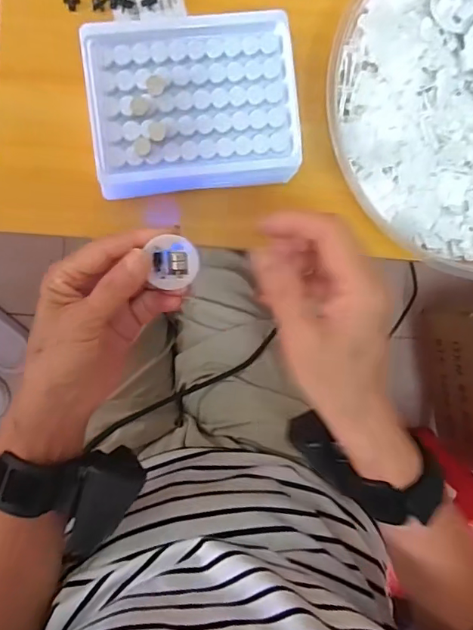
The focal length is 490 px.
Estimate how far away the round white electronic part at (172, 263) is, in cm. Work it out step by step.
Endpoints: (172, 234), (172, 292)
Physical size: about 3.3 cm
Size in pixels = 292 - 234 = 58 px
Distance = focal length * physical size / size in pixels = 490 * 3.3 / 58 = 27.9 cm
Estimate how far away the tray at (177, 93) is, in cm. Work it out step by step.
Endpoints: (87, 109), (296, 88)
Physical size: about 13.8 cm
Size in pixels = sqrt((296 - 87)^2 + (109 - 88)^2) = 210 px
Distance = focal length * physical size / size in pixels = 490 * 13.8 / 210 = 32.2 cm
